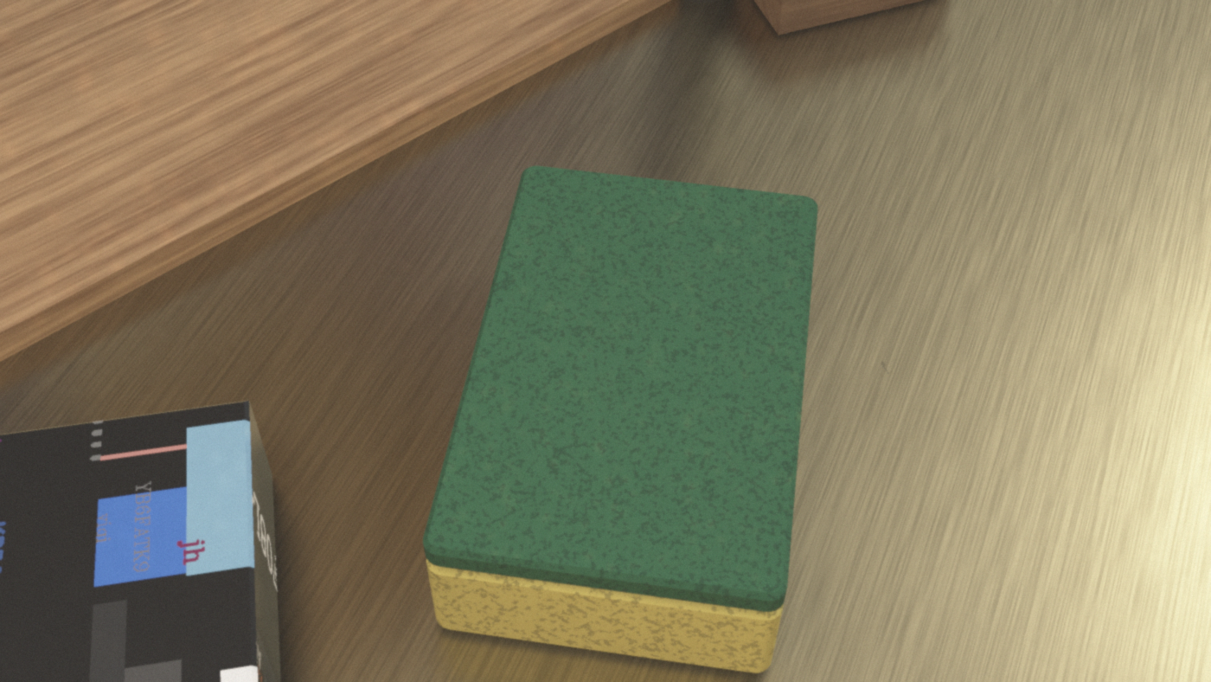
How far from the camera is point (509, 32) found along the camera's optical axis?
37.9 centimetres

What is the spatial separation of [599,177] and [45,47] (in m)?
0.163

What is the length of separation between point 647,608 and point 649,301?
6.5cm

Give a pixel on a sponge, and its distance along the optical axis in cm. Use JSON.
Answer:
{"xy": [631, 422], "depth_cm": 27.0}

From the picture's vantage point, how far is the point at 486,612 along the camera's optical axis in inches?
10.48

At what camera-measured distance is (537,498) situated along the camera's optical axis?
0.850ft

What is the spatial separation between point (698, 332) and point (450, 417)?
0.060m

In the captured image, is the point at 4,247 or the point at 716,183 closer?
the point at 4,247

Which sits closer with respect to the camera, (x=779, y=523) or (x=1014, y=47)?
(x=779, y=523)

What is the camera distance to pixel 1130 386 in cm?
31.5

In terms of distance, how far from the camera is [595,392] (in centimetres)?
27.4

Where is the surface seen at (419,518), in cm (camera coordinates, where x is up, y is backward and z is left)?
(-3.6, -29.2, 3.8)

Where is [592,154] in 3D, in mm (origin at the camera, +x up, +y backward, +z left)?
(47, -361, 3)

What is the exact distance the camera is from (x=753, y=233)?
0.989 ft

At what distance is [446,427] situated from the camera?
307 millimetres

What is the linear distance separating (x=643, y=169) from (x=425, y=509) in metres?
0.111

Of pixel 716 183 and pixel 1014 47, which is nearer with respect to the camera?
pixel 716 183

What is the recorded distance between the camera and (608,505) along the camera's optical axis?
0.258 m
